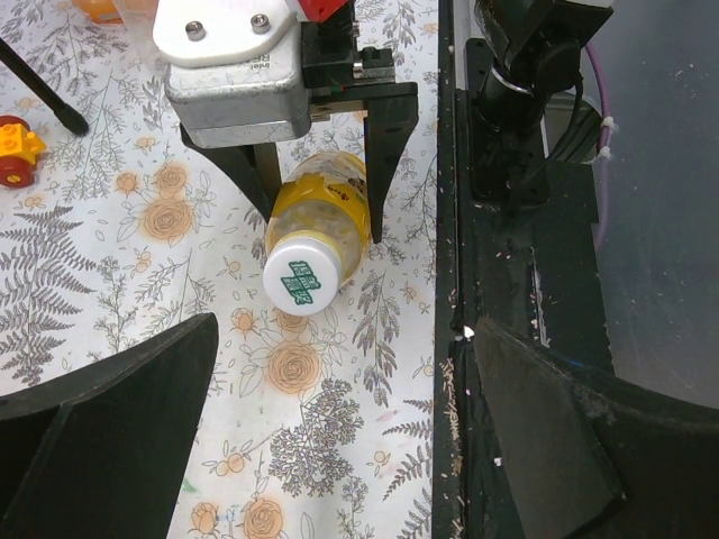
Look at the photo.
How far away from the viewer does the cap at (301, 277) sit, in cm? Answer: 16.7
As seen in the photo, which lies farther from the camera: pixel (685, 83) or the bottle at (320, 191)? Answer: pixel (685, 83)
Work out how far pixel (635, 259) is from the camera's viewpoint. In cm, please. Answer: 38.2
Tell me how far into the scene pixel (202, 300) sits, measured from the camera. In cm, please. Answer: 35.5
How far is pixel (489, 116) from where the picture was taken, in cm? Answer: 41.2
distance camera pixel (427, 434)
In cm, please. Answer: 32.1
